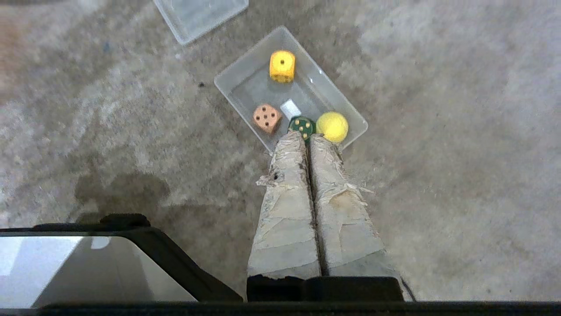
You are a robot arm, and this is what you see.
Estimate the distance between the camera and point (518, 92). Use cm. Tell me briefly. Roughly 60.7 cm.
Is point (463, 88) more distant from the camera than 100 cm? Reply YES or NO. NO.
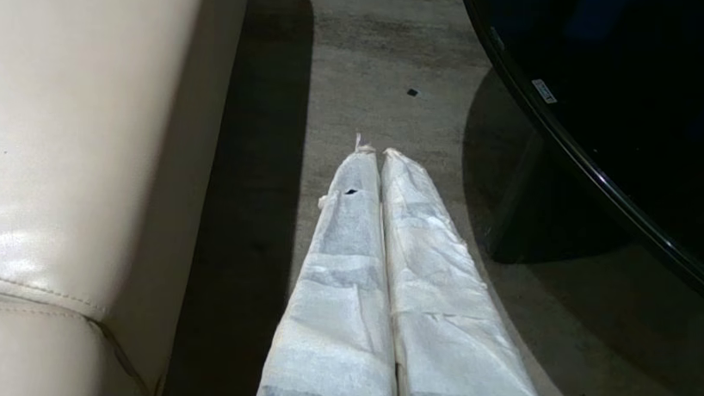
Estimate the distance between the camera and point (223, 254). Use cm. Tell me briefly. Roughly 79.7 cm.
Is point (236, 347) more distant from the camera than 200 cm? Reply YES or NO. NO.
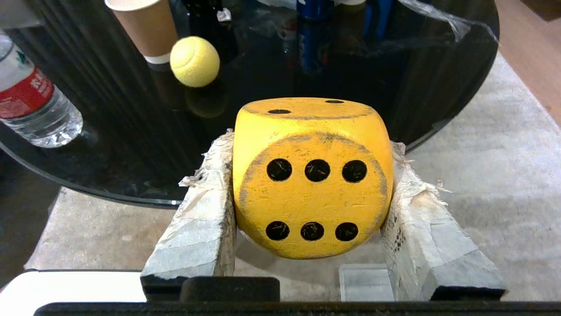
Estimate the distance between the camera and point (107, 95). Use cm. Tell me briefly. Roughly 41.0 cm.
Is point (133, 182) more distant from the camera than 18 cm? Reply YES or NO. YES.
